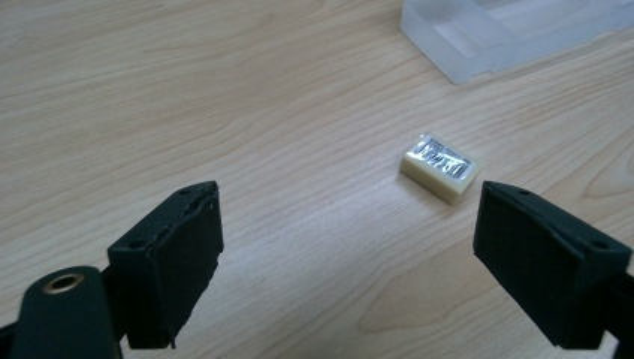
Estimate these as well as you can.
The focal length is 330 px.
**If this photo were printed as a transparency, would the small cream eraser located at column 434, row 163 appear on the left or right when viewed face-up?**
Right

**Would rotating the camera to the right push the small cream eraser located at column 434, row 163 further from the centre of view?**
No

